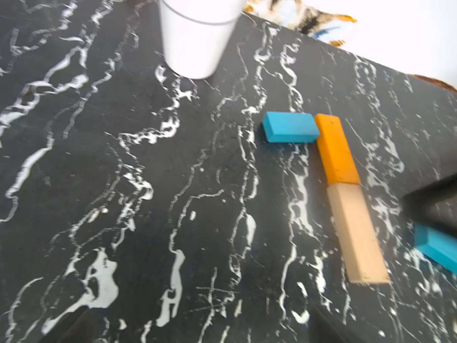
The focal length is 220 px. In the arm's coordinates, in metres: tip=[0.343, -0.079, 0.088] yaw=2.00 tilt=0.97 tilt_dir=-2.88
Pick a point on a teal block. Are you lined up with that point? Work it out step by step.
Teal block: at (286, 127)
Going straight down, the gripper lands at: (177, 316)
Offset right in the picture ≈ 0.110 m
Offset up in the picture ≈ 0.174 m
Picture right, in the arm's axes = (cos(yaw), sin(yaw)) = (cos(2.00), sin(2.00)) = (-0.416, 0.909)
Picture up, in the arm's axes = (-sin(yaw), cos(yaw)) = (-0.909, -0.416)
Move = offset right * picture right + offset up * picture up = 0.110 * (-0.416, 0.909) + 0.174 * (-0.909, -0.416) = (-0.204, 0.028) m
Target = tip + move = (0.343, -0.079) + (-0.204, 0.028) = (0.139, -0.051) m
Distance to move = sqrt((-0.204)^2 + 0.028^2) = 0.206 m
Lined up (within 0.02 m)? 0.206 >= 0.02, so no
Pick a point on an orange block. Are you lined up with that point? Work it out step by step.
Orange block: at (341, 171)
Going straight down, the gripper lands at: (177, 316)
Offset right in the picture ≈ 0.167 m
Offset up in the picture ≈ 0.128 m
Picture right, in the arm's axes = (cos(yaw), sin(yaw)) = (cos(2.00), sin(2.00)) = (-0.416, 0.909)
Picture up, in the arm's axes = (-sin(yaw), cos(yaw)) = (-0.909, -0.416)
Move = offset right * picture right + offset up * picture up = 0.167 * (-0.416, 0.909) + 0.128 * (-0.909, -0.416) = (-0.186, 0.099) m
Target = tip + move = (0.343, -0.079) + (-0.186, 0.099) = (0.157, 0.020) m
Distance to move = sqrt((-0.186)^2 + 0.099^2) = 0.211 m
Lined up (within 0.02 m)? 0.211 >= 0.02, so no
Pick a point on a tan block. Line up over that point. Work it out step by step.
Tan block: at (365, 266)
Going straight down, the gripper lands at: (177, 316)
Offset right in the picture ≈ 0.160 m
Offset up in the picture ≈ 0.036 m
Picture right, in the arm's axes = (cos(yaw), sin(yaw)) = (cos(2.00), sin(2.00)) = (-0.416, 0.909)
Picture up, in the arm's axes = (-sin(yaw), cos(yaw)) = (-0.909, -0.416)
Move = offset right * picture right + offset up * picture up = 0.160 * (-0.416, 0.909) + 0.036 * (-0.909, -0.416) = (-0.099, 0.130) m
Target = tip + move = (0.343, -0.079) + (-0.099, 0.130) = (0.244, 0.051) m
Distance to move = sqrt((-0.099)^2 + 0.130^2) = 0.163 m
Lined up already (within 0.02 m)? 0.163 >= 0.02, so no
